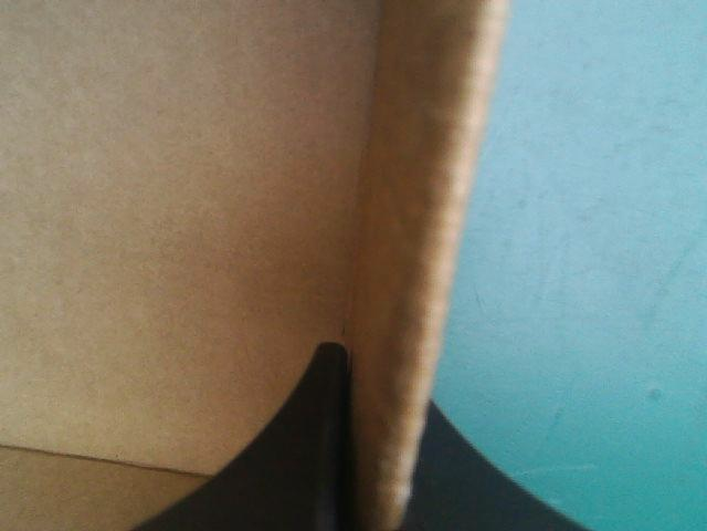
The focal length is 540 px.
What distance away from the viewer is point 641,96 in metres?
0.190

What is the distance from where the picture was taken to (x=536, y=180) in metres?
0.194

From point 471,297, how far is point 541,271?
2.7 centimetres

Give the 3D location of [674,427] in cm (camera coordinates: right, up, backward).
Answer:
(12.2, -7.1, -20.8)

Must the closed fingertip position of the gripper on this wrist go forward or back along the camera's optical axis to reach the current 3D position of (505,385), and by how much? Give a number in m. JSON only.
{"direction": "forward", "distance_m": 0.082}

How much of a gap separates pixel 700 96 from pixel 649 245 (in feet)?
0.176

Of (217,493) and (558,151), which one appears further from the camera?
(558,151)

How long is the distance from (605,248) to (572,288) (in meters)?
0.018

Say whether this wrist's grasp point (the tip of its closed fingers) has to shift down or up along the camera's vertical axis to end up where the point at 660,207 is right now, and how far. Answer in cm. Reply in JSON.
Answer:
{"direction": "up", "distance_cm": 4.4}

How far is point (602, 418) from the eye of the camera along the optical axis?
20.7 centimetres

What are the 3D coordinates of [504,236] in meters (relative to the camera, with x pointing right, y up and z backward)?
(0.055, 0.001, -0.197)

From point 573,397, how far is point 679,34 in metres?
0.133

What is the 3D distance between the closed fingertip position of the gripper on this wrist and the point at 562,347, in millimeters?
111

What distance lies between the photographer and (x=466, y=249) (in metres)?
0.197

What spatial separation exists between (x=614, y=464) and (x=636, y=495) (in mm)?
16

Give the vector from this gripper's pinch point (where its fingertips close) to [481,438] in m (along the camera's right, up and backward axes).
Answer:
(0.048, -0.043, -0.086)

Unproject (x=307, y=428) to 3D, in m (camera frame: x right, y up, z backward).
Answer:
(-0.007, -0.029, -0.084)

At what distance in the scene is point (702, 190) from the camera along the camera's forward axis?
195mm

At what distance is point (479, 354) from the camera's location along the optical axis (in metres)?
0.203

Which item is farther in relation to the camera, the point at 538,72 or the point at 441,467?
the point at 538,72

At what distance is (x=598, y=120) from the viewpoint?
191mm

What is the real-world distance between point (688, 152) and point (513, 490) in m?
0.170

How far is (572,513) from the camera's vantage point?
21.3cm

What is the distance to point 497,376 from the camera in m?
0.204
